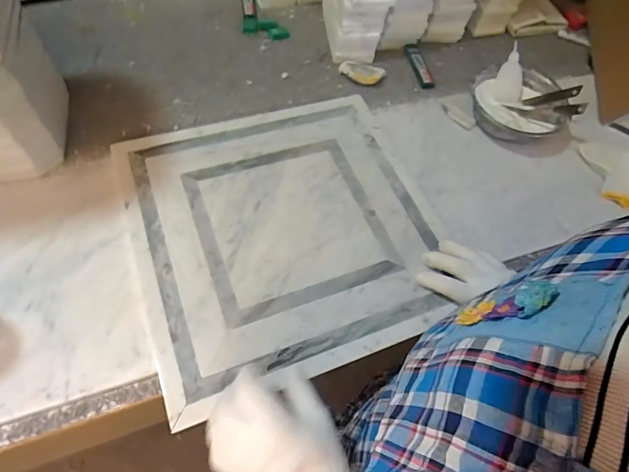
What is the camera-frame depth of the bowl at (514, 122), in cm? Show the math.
Opposite edges: (474, 116), (568, 117)
Actual size across the line of sight: about 15.8 cm
Apparent size = sqrt((568 - 474)^2 + (117 - 116)^2) = 94 px
Focal length: about 400 px
Distance = focal length * actual size / apparent size = 400 * 15.8 / 94 = 67.2 cm
